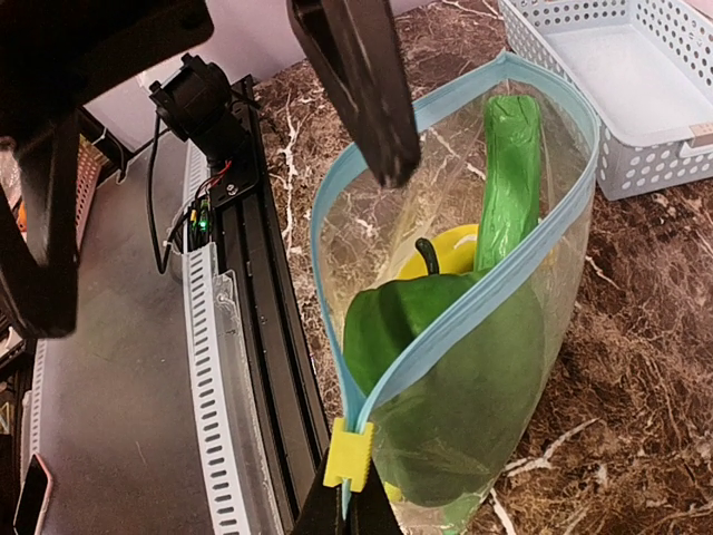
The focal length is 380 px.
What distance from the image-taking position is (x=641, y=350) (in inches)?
8.15

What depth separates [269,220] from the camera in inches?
15.85

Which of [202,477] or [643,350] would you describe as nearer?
[643,350]

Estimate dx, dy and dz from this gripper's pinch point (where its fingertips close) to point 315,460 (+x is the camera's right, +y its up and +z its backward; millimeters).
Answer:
(-23, -93, -170)

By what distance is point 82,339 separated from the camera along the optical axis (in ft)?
1.457

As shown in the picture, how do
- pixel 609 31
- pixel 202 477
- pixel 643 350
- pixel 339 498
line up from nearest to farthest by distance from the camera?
1. pixel 339 498
2. pixel 643 350
3. pixel 202 477
4. pixel 609 31

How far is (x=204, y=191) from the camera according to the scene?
0.464 metres

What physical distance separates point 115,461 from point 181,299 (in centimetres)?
20.1

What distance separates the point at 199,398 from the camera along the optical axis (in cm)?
32.4

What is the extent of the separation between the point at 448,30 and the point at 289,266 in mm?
403

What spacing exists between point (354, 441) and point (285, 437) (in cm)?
23.4

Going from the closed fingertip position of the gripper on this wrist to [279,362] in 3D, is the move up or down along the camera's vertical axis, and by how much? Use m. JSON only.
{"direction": "down", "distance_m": 0.028}

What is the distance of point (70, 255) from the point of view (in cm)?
6.6

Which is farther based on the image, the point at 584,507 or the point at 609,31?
the point at 609,31

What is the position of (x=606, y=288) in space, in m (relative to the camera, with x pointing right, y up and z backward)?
(0.192, -0.014, -0.237)

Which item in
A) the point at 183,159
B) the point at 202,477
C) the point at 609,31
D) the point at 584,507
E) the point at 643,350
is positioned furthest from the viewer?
the point at 183,159

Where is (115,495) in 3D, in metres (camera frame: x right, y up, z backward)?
(-0.247, -0.242, -0.306)

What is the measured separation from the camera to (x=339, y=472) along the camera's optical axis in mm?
71

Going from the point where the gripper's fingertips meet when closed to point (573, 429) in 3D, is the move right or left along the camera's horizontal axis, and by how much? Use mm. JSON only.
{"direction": "right", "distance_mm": 149}

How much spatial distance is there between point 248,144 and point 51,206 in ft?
1.422

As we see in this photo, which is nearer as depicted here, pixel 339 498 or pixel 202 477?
pixel 339 498

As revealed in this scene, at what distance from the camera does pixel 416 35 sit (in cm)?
47.9

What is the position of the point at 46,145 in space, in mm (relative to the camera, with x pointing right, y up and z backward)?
(-78, 32, -74)

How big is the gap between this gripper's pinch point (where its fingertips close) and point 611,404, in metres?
0.210

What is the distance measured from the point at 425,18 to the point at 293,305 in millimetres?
482

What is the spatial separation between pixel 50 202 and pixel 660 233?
359 millimetres

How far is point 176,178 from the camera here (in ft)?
1.713
